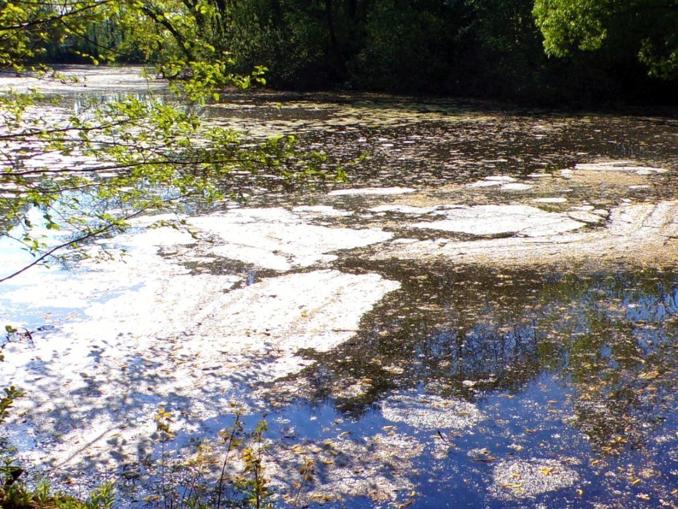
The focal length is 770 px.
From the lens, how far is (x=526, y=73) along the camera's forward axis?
891 inches

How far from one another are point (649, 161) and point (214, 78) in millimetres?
9696

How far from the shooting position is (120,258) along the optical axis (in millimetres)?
7011

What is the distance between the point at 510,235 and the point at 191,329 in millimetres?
3673

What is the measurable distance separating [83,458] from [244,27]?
2708 cm

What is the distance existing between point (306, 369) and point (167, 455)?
3.76 ft

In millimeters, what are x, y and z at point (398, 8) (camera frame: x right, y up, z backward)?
(2093, 7979, -26523)

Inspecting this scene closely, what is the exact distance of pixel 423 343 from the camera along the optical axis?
5.13m

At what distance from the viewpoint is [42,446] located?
393cm

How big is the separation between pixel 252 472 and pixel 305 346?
60.6 inches

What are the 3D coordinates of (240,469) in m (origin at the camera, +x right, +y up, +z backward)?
(-0.45, -1.01, -3.65)

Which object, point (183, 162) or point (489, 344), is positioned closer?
point (183, 162)

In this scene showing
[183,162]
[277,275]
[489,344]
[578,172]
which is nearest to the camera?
[183,162]

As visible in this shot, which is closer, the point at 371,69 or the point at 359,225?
the point at 359,225

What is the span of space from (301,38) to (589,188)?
64.1 feet

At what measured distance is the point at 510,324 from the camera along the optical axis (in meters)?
5.42

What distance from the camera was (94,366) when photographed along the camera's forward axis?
4.80m

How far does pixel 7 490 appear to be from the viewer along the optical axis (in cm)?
316

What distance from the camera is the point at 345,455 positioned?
374 cm

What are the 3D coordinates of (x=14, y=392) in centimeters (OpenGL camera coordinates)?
(-124, -55, -323)

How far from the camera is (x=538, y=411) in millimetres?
4098

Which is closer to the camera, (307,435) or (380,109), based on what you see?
(307,435)

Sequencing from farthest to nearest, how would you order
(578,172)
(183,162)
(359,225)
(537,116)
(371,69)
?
(371,69) > (537,116) > (578,172) > (359,225) > (183,162)
